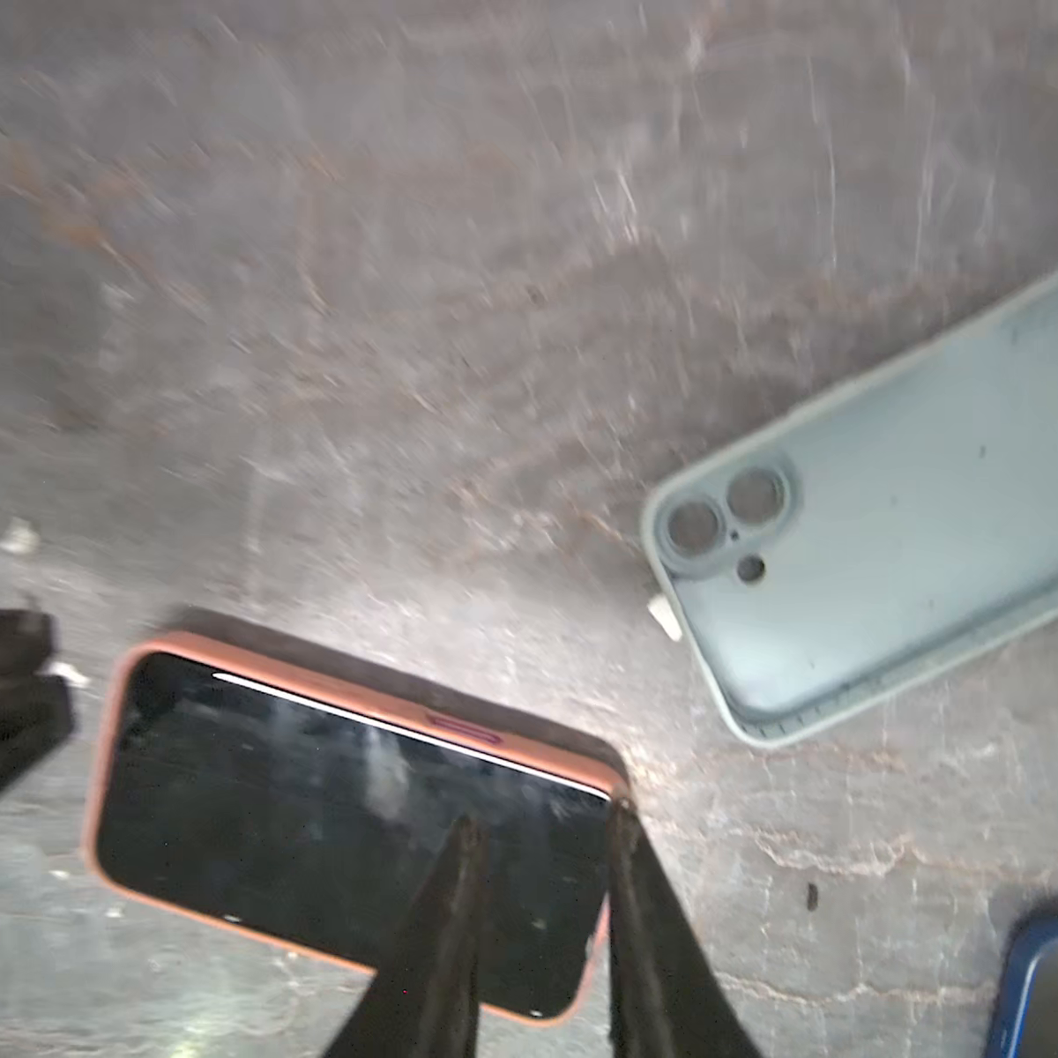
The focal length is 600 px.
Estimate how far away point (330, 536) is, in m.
0.173
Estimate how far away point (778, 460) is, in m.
0.164
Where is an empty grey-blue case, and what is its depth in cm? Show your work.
Position in the image: (958, 486)
Opposite edges: (894, 359), (1031, 630)
Span in the image = √((1031 − 894)² + (630 − 359)²) = 304 px
Physical span ≈ 8.0 cm
Distance from the camera = focal length × physical span ÷ span in the image = 600 × 8.0 ÷ 304 = 15.8 cm
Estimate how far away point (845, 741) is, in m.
0.171
